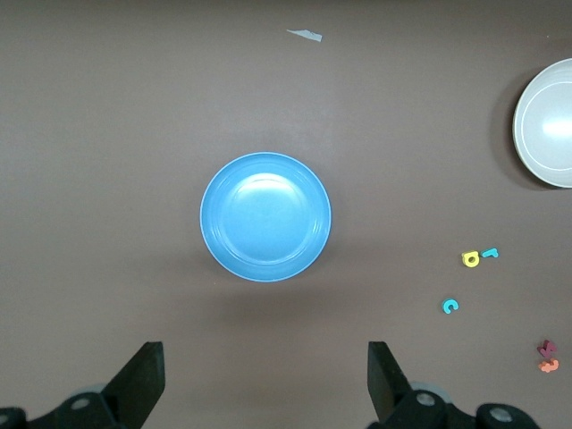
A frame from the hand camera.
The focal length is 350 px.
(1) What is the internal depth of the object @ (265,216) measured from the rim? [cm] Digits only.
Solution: 1.7
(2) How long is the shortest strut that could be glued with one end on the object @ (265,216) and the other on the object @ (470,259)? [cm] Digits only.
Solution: 22.6
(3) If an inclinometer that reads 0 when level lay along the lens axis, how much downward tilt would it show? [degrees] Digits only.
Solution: 85
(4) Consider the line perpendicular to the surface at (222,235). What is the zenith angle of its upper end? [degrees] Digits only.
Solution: 23
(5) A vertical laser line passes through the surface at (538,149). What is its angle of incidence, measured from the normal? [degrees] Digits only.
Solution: 1
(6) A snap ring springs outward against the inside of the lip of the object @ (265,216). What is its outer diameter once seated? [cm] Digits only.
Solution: 18.6
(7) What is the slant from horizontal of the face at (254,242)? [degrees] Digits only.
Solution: 2
